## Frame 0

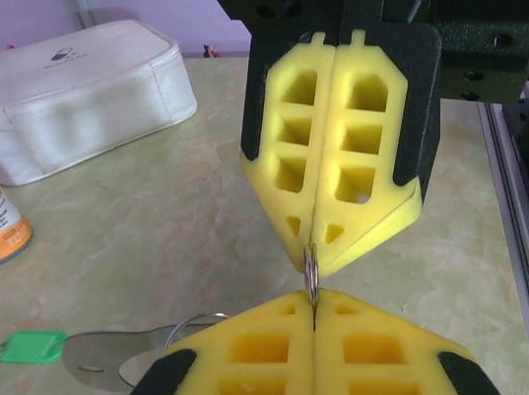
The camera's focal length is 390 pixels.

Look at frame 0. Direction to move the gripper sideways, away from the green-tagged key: right.
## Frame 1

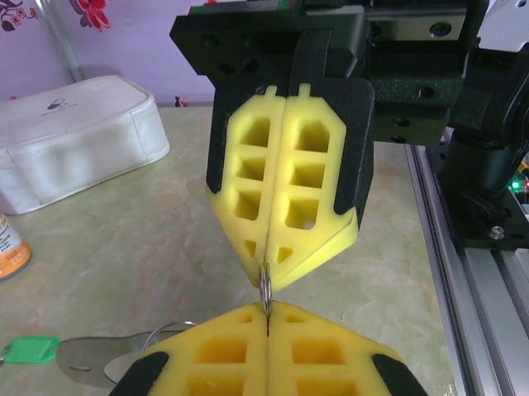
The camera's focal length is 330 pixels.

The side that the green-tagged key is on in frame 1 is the left.
